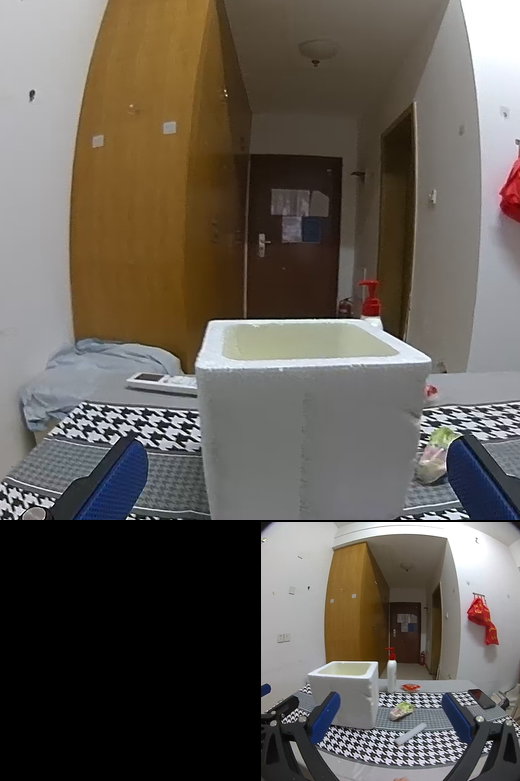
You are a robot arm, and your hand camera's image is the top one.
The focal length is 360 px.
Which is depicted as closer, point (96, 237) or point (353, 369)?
point (353, 369)

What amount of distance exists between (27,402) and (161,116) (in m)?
1.287

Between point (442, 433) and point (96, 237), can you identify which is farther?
point (96, 237)

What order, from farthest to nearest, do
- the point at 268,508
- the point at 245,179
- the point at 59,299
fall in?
the point at 245,179 → the point at 59,299 → the point at 268,508

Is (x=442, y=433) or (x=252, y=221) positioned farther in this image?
(x=252, y=221)

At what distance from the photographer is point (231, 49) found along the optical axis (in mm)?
2257

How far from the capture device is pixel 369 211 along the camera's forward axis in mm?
3271

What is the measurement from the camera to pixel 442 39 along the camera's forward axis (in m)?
1.595

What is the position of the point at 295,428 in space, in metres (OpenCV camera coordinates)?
(0.023, 0.117, 0.231)

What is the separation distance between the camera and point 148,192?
4.955 ft

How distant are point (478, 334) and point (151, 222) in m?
1.508

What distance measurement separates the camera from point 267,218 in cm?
400.4

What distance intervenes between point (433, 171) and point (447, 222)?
0.362 meters

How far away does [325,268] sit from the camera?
13.058 feet

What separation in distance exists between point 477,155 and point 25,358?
2.058 m

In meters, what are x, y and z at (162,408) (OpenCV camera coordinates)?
(-0.154, 0.221, 0.505)

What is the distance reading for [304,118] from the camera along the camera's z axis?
12.991 feet

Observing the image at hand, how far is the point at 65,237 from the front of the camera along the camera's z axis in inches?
59.26

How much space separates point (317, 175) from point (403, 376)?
3901 millimetres

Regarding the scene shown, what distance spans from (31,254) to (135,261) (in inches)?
18.48

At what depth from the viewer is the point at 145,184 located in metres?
1.511

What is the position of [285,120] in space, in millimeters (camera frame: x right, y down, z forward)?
(264, -1643, 3971)

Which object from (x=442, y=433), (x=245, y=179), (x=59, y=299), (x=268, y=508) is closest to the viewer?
(x=268, y=508)
